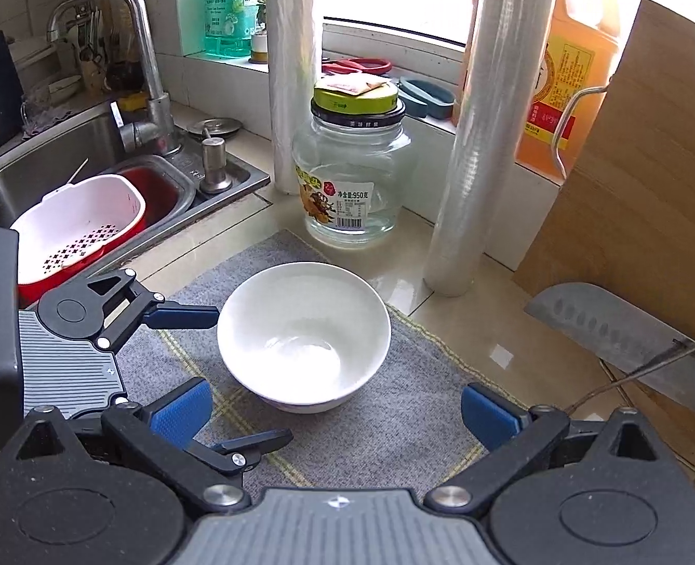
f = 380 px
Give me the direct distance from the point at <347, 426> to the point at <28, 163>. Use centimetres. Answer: Roughly 88.1 cm in a straight line.
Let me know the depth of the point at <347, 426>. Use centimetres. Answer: The point at <347, 426> sits about 24.7 cm away.
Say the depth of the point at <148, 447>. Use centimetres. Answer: About 6.4 cm.
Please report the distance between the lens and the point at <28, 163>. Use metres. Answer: 0.615 m from the camera.
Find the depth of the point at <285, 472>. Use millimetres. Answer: It's about 221 mm away.
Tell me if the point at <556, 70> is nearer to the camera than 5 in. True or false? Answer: False
